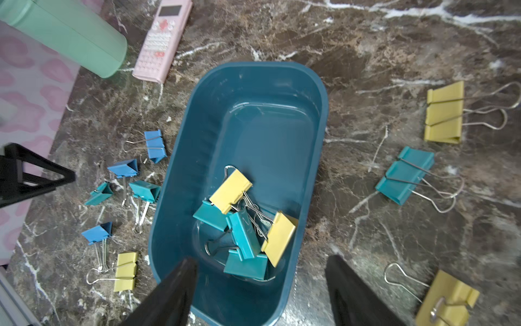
From one end to the other, the yellow clip at pixel 281,232 is roughly 0.05 meters.
From the teal binder clip at pixel 102,193 to the yellow clip at pixel 281,232 it is 0.35 meters.
For the yellow clip at pixel 281,232 versus the teal binder clip at pixel 102,193, closer to the camera is the yellow clip.
